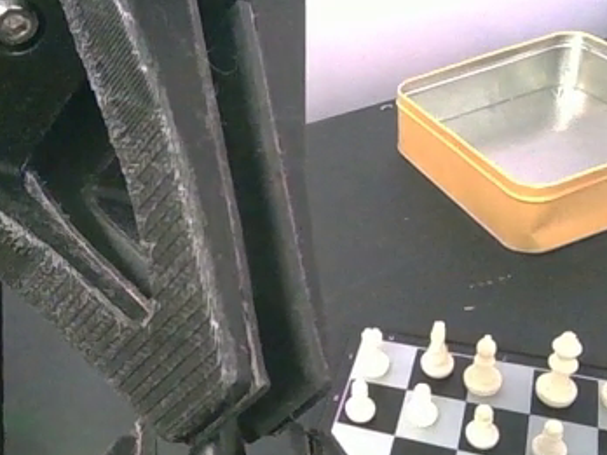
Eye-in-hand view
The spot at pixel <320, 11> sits 68 centimetres from the camera.
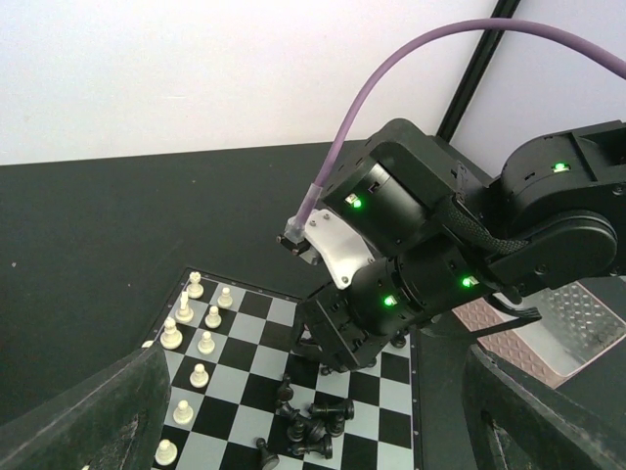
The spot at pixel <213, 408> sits 33 centimetres from the camera.
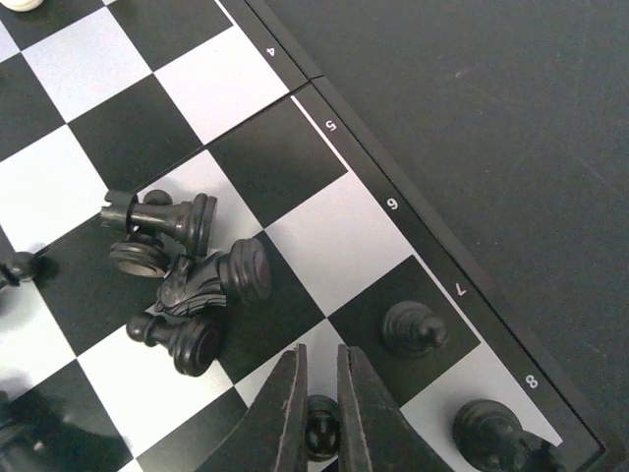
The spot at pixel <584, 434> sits 10 centimetres from the camera.
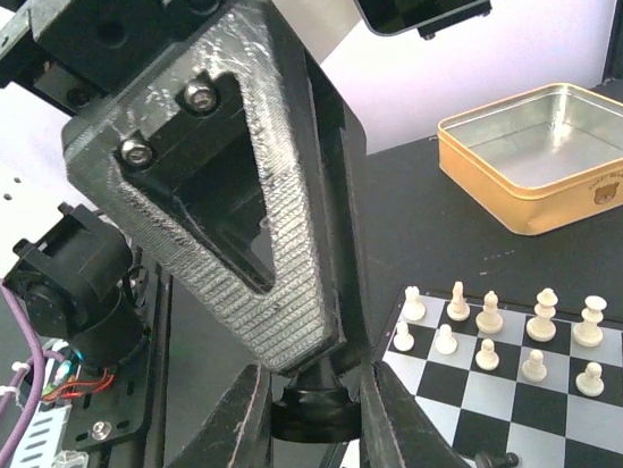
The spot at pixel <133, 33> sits 10 centimetres from the camera.
